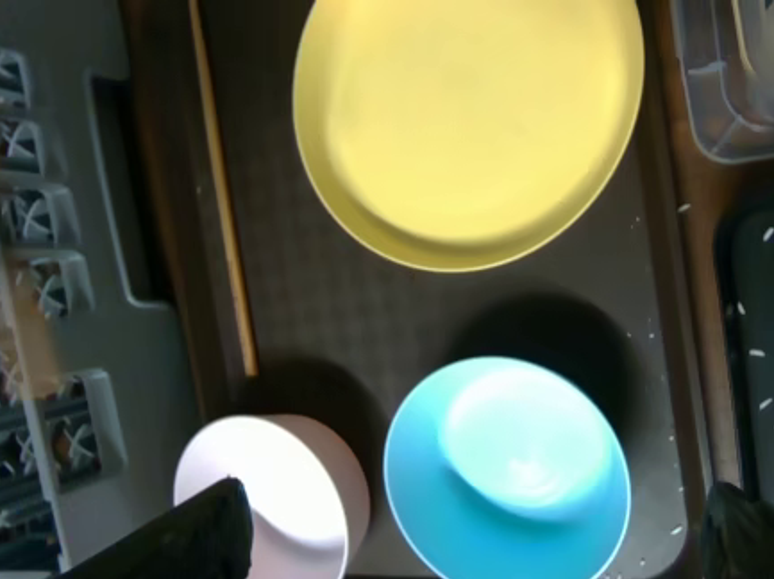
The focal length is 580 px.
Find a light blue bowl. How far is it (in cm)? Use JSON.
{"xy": [503, 465], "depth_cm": 31.6}
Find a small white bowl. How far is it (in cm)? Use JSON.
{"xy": [301, 569], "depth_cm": 35.5}
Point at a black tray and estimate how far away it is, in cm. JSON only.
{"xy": [363, 322], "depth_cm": 34.0}
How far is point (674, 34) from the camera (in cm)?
26.7
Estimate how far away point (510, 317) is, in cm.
30.9
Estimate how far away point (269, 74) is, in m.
0.345
